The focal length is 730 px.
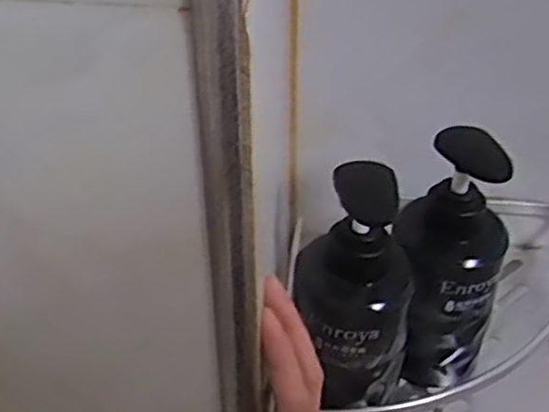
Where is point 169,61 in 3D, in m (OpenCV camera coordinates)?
(-0.035, -0.048, 0.244)

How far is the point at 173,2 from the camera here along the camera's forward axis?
23.6 centimetres

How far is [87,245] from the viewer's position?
305mm

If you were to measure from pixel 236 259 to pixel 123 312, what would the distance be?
64 millimetres

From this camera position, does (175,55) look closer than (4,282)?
Yes

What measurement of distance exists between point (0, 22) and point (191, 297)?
133 millimetres

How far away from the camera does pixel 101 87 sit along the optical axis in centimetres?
25.7

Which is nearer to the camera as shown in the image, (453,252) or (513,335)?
(453,252)

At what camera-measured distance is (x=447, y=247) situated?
42.5cm

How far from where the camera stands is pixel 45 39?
251mm

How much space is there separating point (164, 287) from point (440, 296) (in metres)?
0.19

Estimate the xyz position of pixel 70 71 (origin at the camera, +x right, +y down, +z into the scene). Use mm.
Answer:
(-71, -47, 256)

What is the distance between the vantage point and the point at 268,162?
59.7 centimetres

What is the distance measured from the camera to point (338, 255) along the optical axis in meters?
0.40

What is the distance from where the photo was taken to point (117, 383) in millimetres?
357

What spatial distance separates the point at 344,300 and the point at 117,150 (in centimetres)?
17.6

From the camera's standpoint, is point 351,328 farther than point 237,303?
Yes

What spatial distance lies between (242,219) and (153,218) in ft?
0.12

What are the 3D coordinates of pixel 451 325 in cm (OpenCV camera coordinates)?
(11.1, 7.5, 45.3)

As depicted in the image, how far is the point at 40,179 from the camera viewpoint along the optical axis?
288 millimetres

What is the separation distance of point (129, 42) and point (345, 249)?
195 millimetres

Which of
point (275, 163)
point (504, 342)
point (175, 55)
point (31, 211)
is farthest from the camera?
point (275, 163)

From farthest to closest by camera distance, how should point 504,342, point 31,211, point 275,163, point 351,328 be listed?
1. point 275,163
2. point 504,342
3. point 351,328
4. point 31,211
